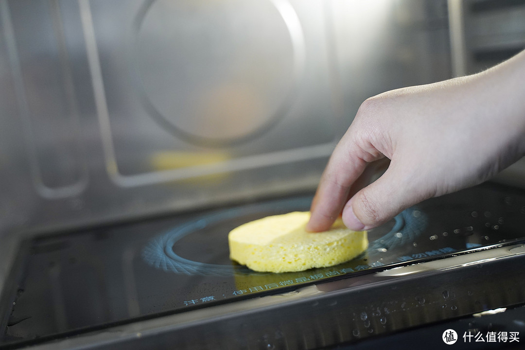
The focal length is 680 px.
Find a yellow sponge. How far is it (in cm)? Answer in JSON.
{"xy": [293, 244], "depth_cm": 38.7}
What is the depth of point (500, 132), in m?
0.333
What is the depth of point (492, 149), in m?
0.336
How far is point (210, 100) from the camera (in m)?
0.551
